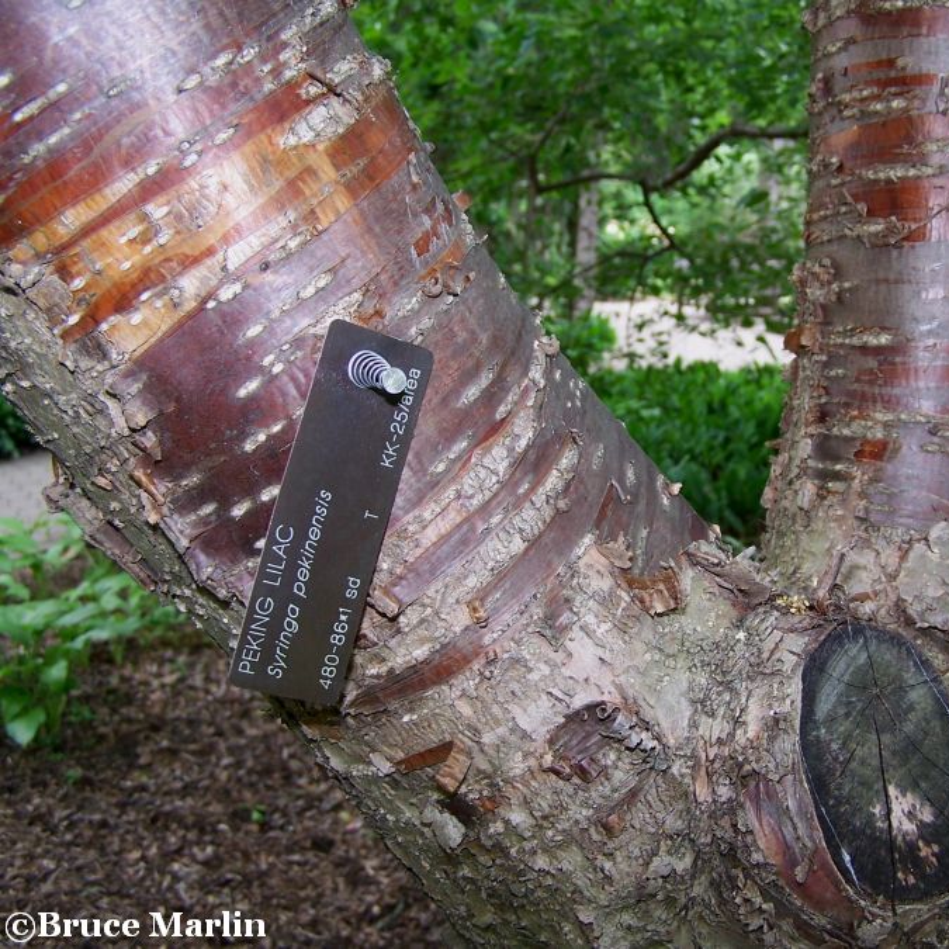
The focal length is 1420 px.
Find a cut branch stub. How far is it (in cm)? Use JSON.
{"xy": [890, 766], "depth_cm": 39.7}
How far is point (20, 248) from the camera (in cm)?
36.6
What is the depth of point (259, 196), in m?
0.370
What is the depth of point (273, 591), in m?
0.380
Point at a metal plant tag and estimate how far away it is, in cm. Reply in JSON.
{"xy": [331, 515], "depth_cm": 37.8}
